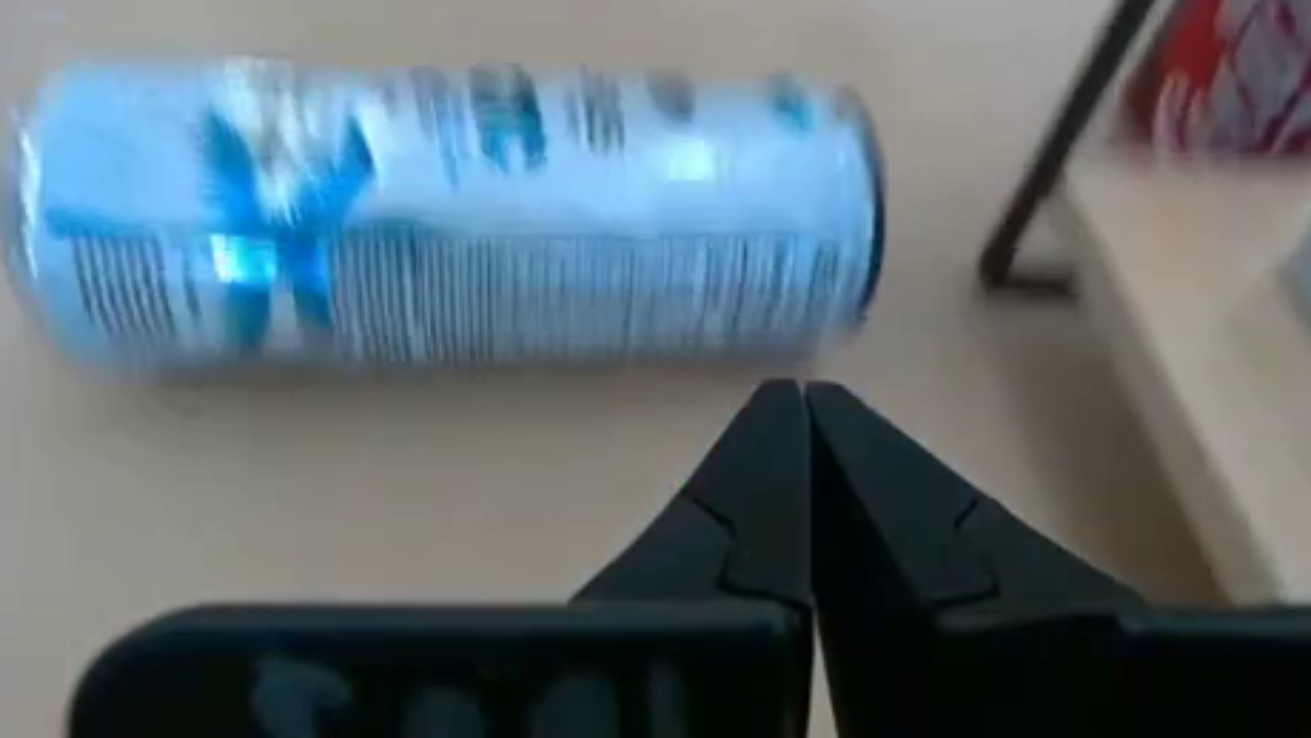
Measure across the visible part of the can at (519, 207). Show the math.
Real size ≈ 16.3 cm
Endpoints: (1, 217), (881, 201)
Size in the image = √((881 - 1)² + (217 - 201)²) = 880 px
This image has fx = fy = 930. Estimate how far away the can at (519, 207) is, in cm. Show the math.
Depth = focal length · real size / size in the image = 930 · 16.3 / 880 = 17.2 cm
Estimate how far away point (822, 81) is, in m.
0.30
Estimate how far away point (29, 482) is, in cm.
16.5
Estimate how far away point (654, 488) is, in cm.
19.0
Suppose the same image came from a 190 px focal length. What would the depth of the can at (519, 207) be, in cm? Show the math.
Depth = focal length · real size / size in the image = 190 · 16.3 / 880 = 3.5 cm
